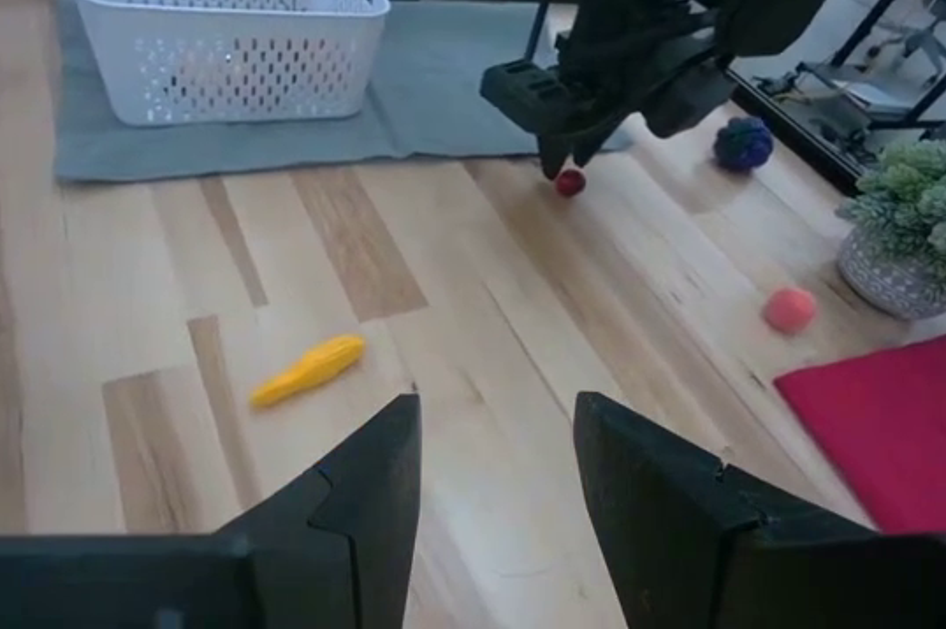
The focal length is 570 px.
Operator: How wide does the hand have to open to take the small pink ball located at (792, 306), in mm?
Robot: approx. 33 millimeters
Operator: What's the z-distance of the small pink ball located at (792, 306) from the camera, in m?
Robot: approx. 0.402 meters
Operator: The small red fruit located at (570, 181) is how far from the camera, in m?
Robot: approx. 0.448 meters
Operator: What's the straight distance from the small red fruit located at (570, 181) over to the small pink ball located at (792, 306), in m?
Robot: approx. 0.184 meters
